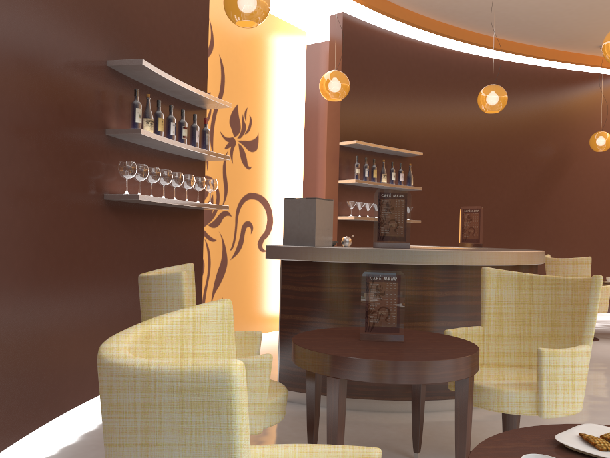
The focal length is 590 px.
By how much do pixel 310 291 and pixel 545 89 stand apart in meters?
6.55

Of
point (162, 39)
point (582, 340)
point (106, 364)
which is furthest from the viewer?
point (162, 39)

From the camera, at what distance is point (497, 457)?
1.34 metres

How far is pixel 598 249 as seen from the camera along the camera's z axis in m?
9.20

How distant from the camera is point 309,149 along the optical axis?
26.6 ft

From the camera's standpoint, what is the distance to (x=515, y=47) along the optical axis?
8.46 m

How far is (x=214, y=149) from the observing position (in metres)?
6.31

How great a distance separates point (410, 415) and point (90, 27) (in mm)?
3204

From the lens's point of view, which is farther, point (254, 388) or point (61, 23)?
point (61, 23)

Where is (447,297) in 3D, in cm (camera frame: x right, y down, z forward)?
(96, 46, 399)

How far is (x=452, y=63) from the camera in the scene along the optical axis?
8.23 m

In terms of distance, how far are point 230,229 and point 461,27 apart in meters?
4.21

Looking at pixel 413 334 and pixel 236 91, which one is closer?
pixel 413 334

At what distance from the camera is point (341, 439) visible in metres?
2.46

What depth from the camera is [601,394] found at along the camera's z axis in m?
4.60

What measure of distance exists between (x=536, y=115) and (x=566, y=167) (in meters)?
0.93

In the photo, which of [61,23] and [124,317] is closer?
[61,23]

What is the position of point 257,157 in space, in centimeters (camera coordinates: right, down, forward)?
(-56, -84, 689)

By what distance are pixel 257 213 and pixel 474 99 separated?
146 inches

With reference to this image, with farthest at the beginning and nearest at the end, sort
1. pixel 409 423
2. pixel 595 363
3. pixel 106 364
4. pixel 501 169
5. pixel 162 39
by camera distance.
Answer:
pixel 501 169, pixel 595 363, pixel 162 39, pixel 409 423, pixel 106 364

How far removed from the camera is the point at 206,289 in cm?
624

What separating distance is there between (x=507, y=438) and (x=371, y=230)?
5.91m

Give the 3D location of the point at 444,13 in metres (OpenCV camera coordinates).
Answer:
(1.75, -2.69, 7.46)
